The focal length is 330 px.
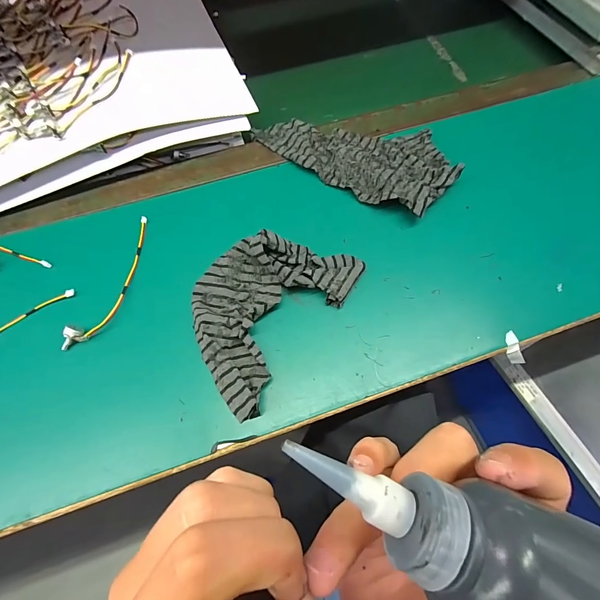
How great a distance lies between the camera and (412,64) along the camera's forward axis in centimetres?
52.6

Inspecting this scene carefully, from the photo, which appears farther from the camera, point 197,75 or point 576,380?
point 576,380

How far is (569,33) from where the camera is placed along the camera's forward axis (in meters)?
0.499

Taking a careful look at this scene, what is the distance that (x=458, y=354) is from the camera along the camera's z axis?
1.045ft

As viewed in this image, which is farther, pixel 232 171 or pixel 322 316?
pixel 232 171

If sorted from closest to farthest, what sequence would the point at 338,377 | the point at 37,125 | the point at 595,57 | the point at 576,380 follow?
the point at 338,377
the point at 37,125
the point at 595,57
the point at 576,380

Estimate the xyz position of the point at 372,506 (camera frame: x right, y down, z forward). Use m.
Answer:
(0.023, 0.064, 0.103)

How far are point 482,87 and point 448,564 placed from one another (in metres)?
0.581

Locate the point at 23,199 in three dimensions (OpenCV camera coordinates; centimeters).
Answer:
(-32.8, -11.9, 39.3)

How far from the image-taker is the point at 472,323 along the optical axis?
334 mm

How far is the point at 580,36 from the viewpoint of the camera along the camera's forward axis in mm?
484

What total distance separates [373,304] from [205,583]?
0.916ft

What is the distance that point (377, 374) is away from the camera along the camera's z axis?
0.311 metres

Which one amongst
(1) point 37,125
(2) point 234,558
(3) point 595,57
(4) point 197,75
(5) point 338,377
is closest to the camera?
(2) point 234,558

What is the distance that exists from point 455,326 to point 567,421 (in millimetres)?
524

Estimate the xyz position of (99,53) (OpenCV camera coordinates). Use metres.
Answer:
(-0.247, -0.304, 0.408)

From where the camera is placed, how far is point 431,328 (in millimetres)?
330

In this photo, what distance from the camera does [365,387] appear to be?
0.307 meters

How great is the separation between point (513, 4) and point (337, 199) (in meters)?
0.513

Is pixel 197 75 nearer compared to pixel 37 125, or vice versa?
pixel 37 125

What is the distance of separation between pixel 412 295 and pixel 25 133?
0.459 m

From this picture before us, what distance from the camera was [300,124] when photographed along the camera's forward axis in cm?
43.8

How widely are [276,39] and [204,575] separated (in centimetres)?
67.7
